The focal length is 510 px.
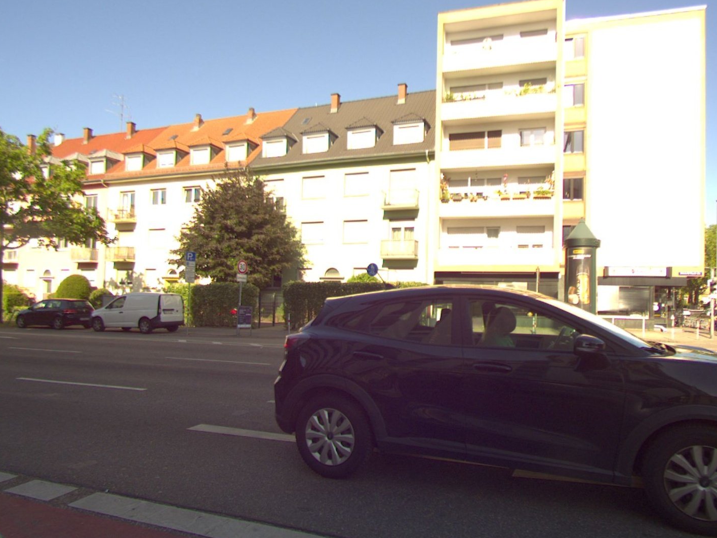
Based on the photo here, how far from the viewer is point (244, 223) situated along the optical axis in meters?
30.4

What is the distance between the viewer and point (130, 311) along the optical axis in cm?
2308

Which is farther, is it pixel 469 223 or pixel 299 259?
pixel 299 259

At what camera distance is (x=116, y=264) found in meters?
40.5

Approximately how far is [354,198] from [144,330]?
1505cm

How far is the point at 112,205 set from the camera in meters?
40.5

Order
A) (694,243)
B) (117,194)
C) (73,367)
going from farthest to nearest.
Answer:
(117,194) → (694,243) → (73,367)

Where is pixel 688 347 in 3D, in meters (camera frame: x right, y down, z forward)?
(2.63, 0.61, 3.89)

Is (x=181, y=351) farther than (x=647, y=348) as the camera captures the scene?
Yes

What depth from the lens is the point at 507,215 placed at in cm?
2802

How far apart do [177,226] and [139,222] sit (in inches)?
151

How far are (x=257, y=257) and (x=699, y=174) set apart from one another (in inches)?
1011

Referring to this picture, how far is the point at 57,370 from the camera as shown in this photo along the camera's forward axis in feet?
35.0

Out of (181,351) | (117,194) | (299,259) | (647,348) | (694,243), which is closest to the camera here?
(647,348)

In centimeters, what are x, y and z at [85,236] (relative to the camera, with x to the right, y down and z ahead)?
(-1512, -172, 2887)

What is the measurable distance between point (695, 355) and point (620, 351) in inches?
24.5

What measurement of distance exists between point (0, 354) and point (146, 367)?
5.90m

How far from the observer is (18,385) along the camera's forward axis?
8568mm

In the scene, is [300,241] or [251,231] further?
[300,241]

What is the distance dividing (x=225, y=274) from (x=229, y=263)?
38.1 inches

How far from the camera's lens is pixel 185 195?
38581 mm

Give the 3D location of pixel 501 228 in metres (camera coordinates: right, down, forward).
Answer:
(8.40, -2.29, 29.21)

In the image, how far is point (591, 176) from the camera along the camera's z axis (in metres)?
29.4
